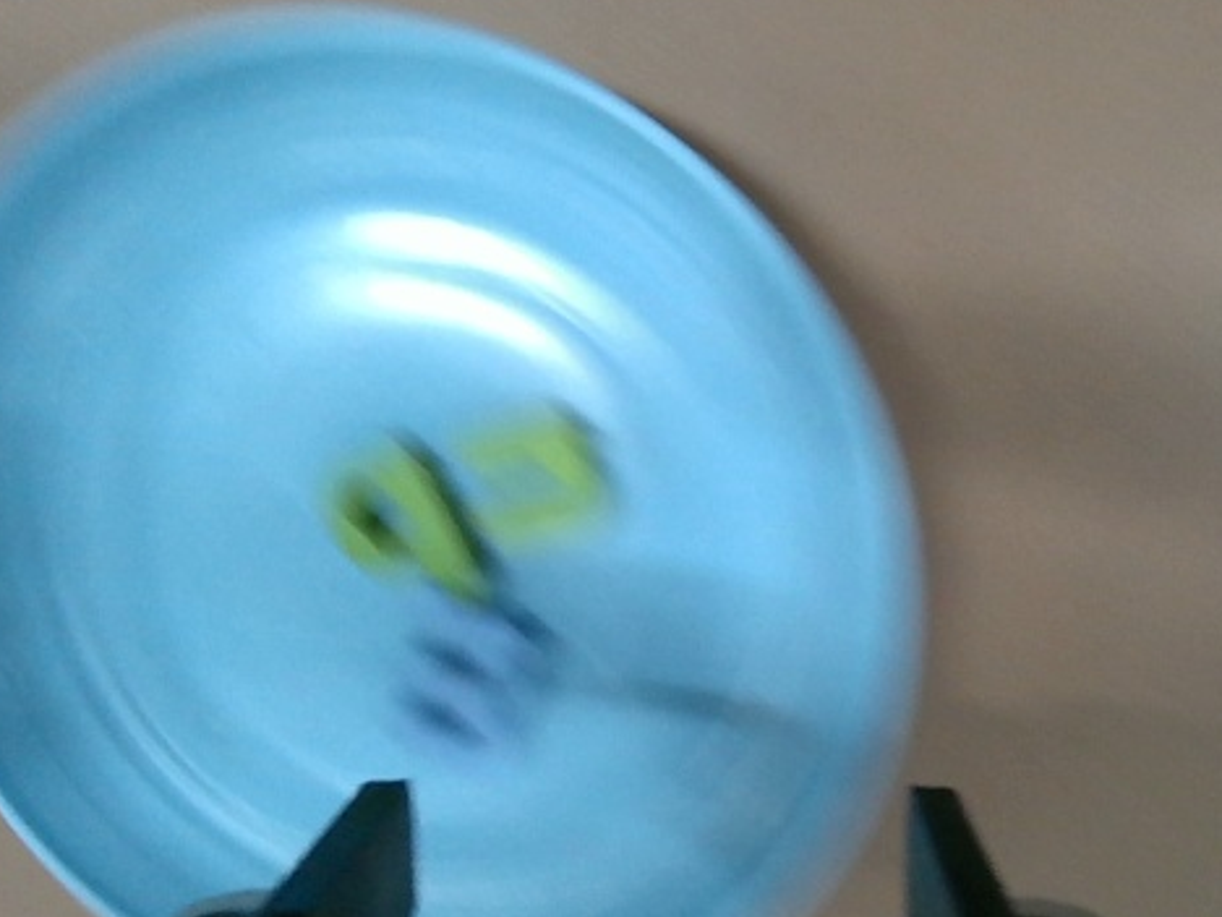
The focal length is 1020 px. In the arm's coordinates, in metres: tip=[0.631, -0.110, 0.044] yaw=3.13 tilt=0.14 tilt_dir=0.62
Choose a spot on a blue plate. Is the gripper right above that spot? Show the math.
Blue plate: pixel (374, 416)
Spot straight below the gripper: (693, 745)
Offset right in the picture ≈ -0.062 m
Offset up in the picture ≈ 0.067 m
Picture right, in the arm's axes = (cos(yaw), sin(yaw)) = (cos(3.13), sin(3.13)) = (-1.000, 0.012)
Picture up, in the arm's axes = (-sin(yaw), cos(yaw)) = (-0.012, -1.000)
Move = offset right * picture right + offset up * picture up = -0.062 * (-1.000, 0.012) + 0.067 * (-0.012, -1.000) = (0.061, -0.068) m
New position = tip + move = (0.631, -0.110) + (0.061, -0.068) = (0.692, -0.178) m
Distance to move = sqrt(0.061^2 + (-0.068)^2) = 0.091 m
Lined up (within 0.02 m)? 0.091 >= 0.02, so no
